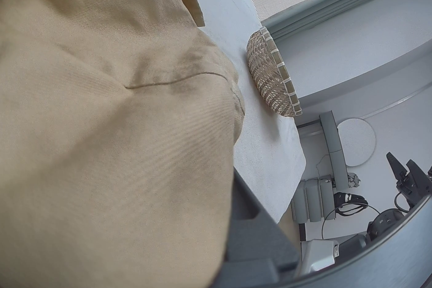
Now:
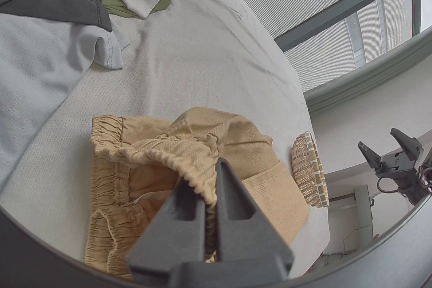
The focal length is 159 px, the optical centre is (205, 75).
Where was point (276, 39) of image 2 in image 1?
out of view
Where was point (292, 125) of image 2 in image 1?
[244, 32]
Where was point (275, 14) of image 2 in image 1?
out of view
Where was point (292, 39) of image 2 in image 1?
out of view
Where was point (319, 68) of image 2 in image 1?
out of view
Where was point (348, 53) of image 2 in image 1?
out of view
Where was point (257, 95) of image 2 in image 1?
out of view
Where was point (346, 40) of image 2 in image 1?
out of view
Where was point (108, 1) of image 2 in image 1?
out of view
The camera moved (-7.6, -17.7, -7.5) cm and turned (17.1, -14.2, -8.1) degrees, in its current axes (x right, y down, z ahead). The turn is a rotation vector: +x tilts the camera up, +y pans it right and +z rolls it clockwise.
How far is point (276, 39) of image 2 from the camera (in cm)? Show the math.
In image 1: out of view, so can't triangulate
Depth by eye ≈ 141.0 cm
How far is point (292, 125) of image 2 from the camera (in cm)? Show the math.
In image 1: (244, 32)
Lens distortion: too large to triangulate
Depth by eye ≈ 62.2 cm
